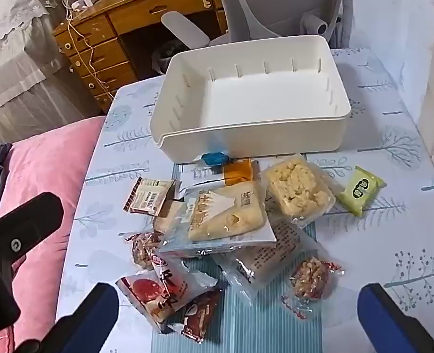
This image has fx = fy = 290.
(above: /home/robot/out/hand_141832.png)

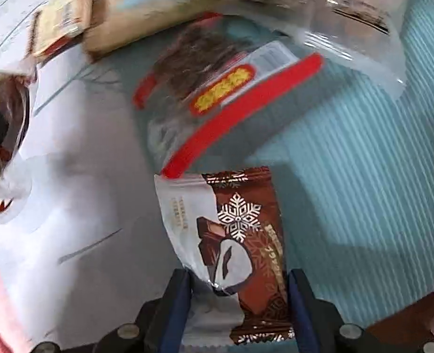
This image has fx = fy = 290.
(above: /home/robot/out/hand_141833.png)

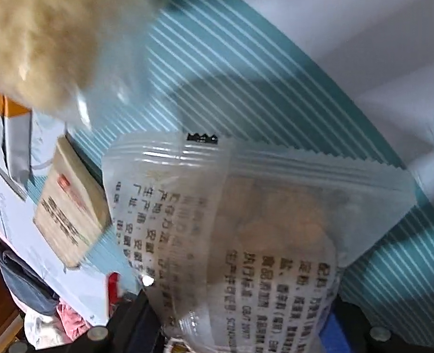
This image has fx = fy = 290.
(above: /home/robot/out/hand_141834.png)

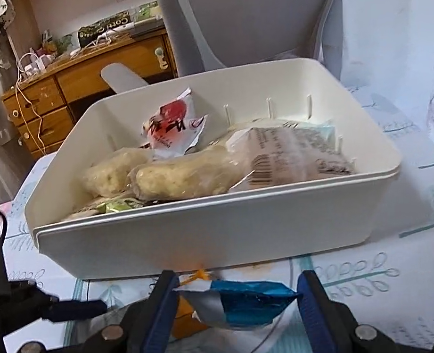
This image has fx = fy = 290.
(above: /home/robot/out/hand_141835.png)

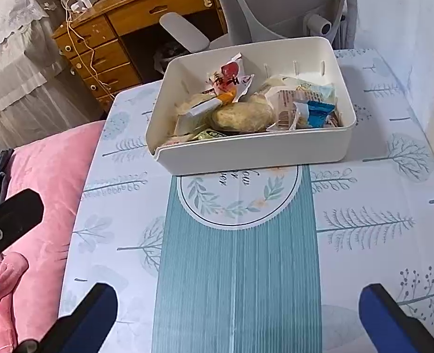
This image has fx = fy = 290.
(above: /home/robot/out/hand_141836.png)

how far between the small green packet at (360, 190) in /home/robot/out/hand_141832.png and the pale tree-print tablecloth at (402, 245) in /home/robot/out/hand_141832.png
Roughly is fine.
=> A string stretched from the small green packet at (360, 190) in /home/robot/out/hand_141832.png to the pale tree-print tablecloth at (402, 245) in /home/robot/out/hand_141832.png would measure 0.10 metres.
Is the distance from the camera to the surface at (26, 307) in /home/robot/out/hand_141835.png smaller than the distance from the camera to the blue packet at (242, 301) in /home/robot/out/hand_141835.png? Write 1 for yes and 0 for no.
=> 0
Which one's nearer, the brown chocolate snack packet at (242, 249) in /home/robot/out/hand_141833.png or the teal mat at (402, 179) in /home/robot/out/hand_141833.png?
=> Of the brown chocolate snack packet at (242, 249) in /home/robot/out/hand_141833.png and the teal mat at (402, 179) in /home/robot/out/hand_141833.png, nearest the camera position is the brown chocolate snack packet.
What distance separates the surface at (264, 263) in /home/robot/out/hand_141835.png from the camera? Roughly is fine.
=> The z-distance from the camera to the surface at (264, 263) in /home/robot/out/hand_141835.png is 0.24 metres.
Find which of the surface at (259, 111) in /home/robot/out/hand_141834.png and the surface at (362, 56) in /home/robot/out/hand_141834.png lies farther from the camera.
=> Checking the surface at (259, 111) in /home/robot/out/hand_141834.png against the surface at (362, 56) in /home/robot/out/hand_141834.png, the farther from the camera turns out to be the surface at (259, 111) in /home/robot/out/hand_141834.png.
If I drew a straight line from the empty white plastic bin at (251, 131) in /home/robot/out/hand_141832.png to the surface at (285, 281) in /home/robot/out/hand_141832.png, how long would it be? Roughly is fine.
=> The empty white plastic bin at (251, 131) in /home/robot/out/hand_141832.png and the surface at (285, 281) in /home/robot/out/hand_141832.png are 0.22 metres apart.
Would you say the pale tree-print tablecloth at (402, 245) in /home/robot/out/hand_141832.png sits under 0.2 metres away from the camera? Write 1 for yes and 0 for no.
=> 0
